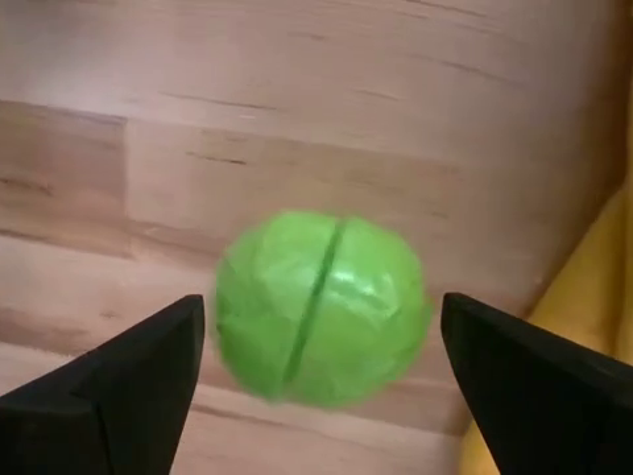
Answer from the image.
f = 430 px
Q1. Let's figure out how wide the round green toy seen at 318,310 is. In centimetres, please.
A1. 5.0 centimetres.

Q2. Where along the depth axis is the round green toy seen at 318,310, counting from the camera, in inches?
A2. 3.4 inches.

